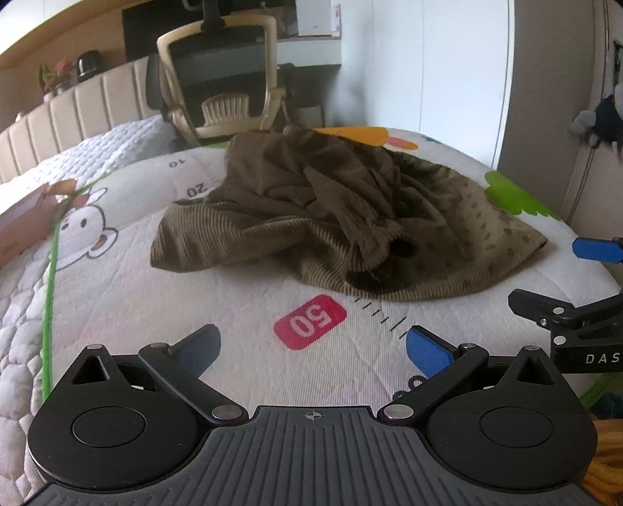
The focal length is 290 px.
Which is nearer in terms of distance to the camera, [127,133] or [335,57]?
[127,133]

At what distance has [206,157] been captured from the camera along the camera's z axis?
1.533ft

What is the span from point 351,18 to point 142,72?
42.30 inches

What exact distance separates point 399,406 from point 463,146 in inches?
36.60

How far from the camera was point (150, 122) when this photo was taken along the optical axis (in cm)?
106.0

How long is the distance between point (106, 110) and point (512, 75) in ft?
5.542

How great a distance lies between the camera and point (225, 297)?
0.246m

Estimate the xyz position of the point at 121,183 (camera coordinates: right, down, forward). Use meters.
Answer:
(-0.340, -0.130, 0.426)

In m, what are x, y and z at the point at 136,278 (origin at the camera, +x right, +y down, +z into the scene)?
(-0.189, 0.023, 0.272)

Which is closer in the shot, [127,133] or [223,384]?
[223,384]

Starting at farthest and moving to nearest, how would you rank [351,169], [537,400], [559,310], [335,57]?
1. [335,57]
2. [351,169]
3. [559,310]
4. [537,400]

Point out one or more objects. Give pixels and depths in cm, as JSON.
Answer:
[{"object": "white quilted bed cover", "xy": [240, 296], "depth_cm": 24.6}, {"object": "office chair", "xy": [222, 78], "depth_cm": 98.8}, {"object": "crumpled brown corduroy garment", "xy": [331, 218], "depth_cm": 23.9}]

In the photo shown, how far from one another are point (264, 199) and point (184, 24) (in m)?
1.738

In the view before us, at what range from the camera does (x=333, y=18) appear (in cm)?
124.0

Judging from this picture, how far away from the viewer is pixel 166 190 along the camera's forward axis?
408mm

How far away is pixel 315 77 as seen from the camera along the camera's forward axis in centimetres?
174.8

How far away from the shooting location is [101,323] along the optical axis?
0.737 feet

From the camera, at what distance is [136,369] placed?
0.253 ft
